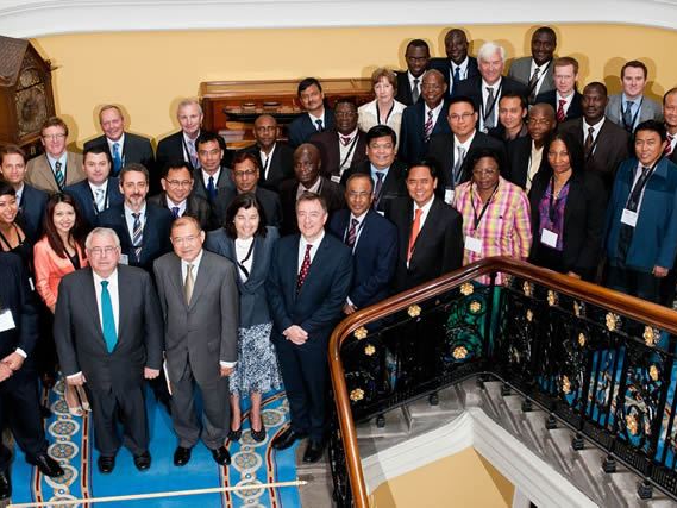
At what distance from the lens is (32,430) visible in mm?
6085

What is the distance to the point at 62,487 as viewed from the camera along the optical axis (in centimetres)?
611

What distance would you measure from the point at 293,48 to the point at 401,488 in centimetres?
408

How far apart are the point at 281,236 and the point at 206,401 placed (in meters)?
1.26

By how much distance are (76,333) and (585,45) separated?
570cm

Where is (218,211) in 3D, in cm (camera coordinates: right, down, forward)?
(-86, -31, 689)

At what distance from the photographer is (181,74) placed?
873 cm

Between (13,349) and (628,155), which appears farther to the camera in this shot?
(628,155)

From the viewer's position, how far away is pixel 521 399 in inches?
251

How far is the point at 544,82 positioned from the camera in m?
8.01

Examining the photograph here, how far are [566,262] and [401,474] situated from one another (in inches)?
71.6

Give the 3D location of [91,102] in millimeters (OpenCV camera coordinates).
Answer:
(-2209, -1349, 8631)

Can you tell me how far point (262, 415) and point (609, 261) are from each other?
8.83 feet

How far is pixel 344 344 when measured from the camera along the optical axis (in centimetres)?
605

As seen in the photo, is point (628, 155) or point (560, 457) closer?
point (560, 457)

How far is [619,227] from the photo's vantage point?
6.72 metres

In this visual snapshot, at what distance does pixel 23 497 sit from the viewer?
601cm

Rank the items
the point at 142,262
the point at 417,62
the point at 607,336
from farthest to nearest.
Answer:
the point at 417,62 > the point at 142,262 > the point at 607,336

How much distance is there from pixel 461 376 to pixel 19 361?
285 centimetres

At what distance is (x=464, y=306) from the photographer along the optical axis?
6.32 m

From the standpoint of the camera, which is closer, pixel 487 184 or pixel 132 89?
pixel 487 184

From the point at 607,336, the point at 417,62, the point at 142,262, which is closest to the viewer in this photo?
the point at 607,336

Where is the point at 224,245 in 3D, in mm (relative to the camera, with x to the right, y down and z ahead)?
(-718, -52, 6078)
